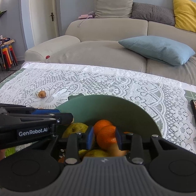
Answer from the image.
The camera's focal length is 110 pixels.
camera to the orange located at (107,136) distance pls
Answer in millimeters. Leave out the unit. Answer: 164
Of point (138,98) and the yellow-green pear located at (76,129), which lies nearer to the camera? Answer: yellow-green pear located at (76,129)
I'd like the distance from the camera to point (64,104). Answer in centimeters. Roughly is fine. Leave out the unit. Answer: 21
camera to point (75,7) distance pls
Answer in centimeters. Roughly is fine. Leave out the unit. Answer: 118
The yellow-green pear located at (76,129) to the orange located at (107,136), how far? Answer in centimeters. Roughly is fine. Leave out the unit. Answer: 5
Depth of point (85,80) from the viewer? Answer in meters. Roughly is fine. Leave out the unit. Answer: 0.44
